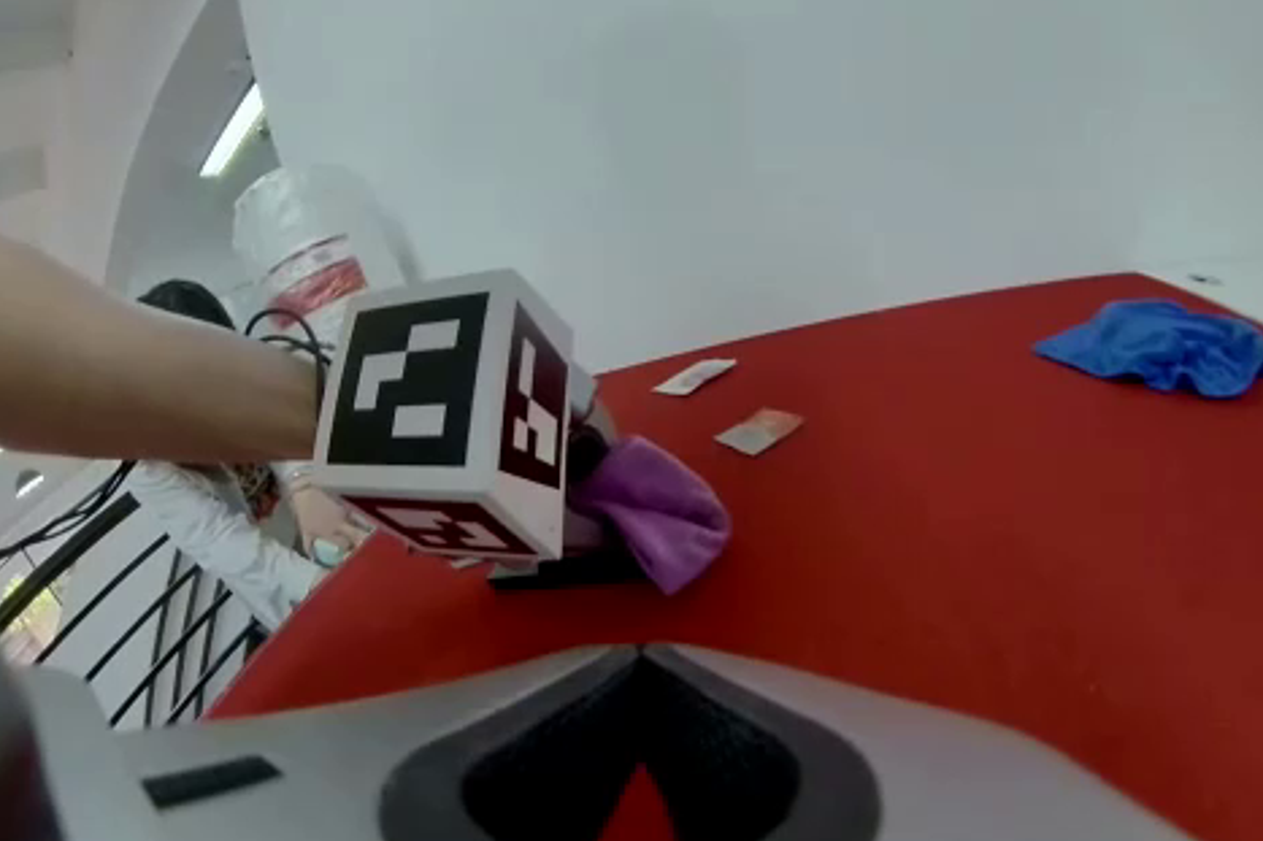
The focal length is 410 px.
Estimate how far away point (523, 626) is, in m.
0.27
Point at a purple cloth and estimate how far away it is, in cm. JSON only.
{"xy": [658, 504], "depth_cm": 25.1}
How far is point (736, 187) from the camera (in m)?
0.56
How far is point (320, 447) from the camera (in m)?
0.11
